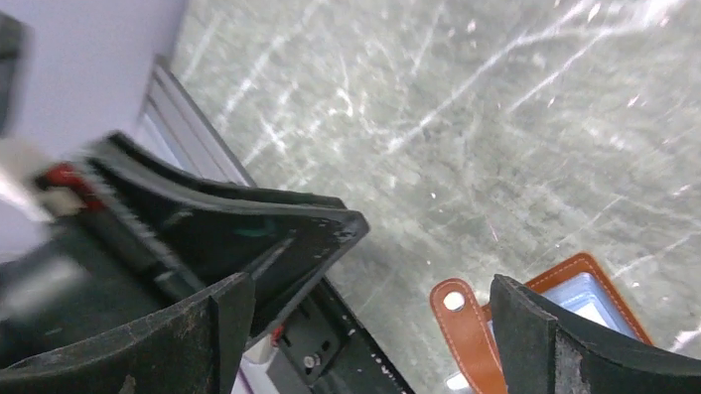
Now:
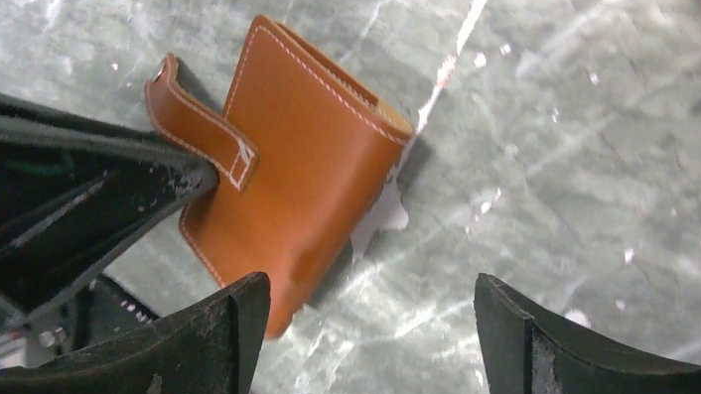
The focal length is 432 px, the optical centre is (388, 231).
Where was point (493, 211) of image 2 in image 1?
out of view
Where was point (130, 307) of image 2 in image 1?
[378, 359]
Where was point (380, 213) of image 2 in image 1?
hidden
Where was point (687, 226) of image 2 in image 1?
out of view
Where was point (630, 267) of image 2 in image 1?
out of view
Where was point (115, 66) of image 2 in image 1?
[433, 195]
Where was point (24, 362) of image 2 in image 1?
[272, 365]
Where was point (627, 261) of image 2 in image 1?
out of view
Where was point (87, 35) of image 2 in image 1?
[418, 168]
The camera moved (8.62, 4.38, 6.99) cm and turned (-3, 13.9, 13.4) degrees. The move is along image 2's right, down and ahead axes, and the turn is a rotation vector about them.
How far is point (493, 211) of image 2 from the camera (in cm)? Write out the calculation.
Same point in image 1: out of view, so can't triangulate
Estimated depth ≈ 15.5 cm
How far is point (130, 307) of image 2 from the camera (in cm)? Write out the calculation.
Same point in image 1: (378, 359)
Lens distortion: small
Corrected for the turn = (378, 359) rotated by (3, -13.9, -13.4) degrees = (301, 349)
Parallax in x = 301 − 130 = 171 px
Pixels from centre = 301 − 388 = -87 px
Depth = (focal length × move right − pixels from centre × move ahead) ÷ parallax = (432 × 8.62 − (-87) × 6.99) ÷ 171 = (3723.84 − (-608.13)) ÷ 171 = 4331.97 ÷ 171 = 25.3 cm
